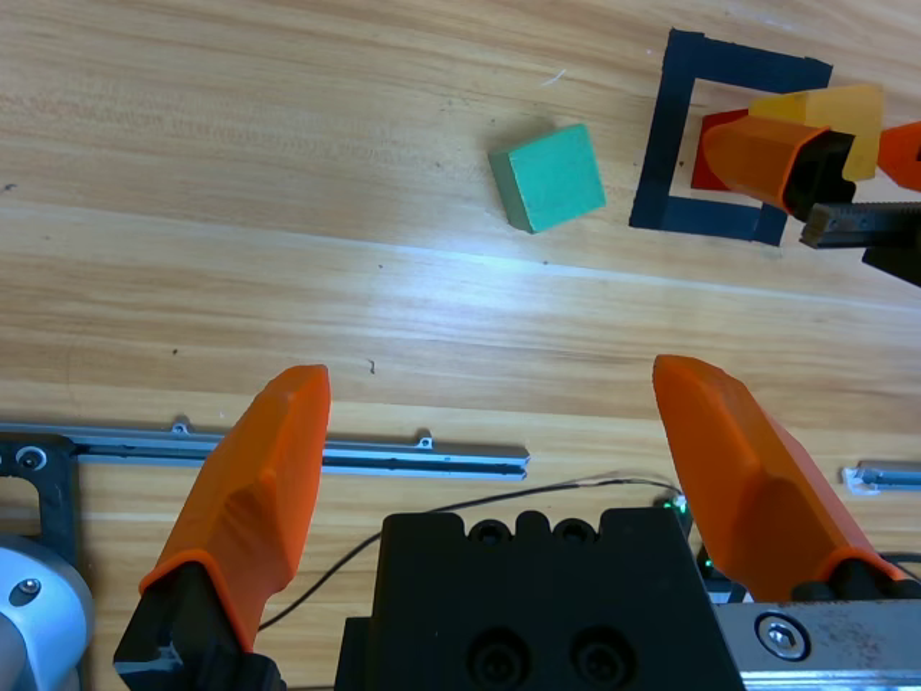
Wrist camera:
The green cube measures 5.1 cm across.
The Euclidean distance from the green cube @ 549,180 to the metal rail @ 180,446 measures 23.5 cm.
The distance between the lens and the green cube is 26.6 cm.
Relative to the camera, the metal rail @ 180,446 sits at a depth of 30.1 cm.
